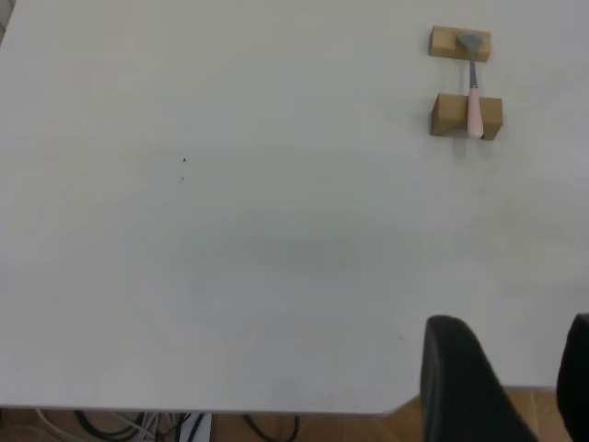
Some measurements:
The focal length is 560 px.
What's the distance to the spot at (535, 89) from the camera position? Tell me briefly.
Depth: 59.2 cm.
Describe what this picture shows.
A mostly bare white tabletop holds a pink-handled utensil with a grey head resting across two brown blocks, with black gripper fingers at the lower right and cables visible below the table's edge.
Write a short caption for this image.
Pink-handled utensil on two brown blocks
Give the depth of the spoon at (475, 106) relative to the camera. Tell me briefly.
It's about 53.0 cm away.
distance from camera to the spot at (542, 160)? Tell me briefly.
55.2 cm from the camera.
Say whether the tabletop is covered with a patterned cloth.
No, the tabletop is a plain white surface.
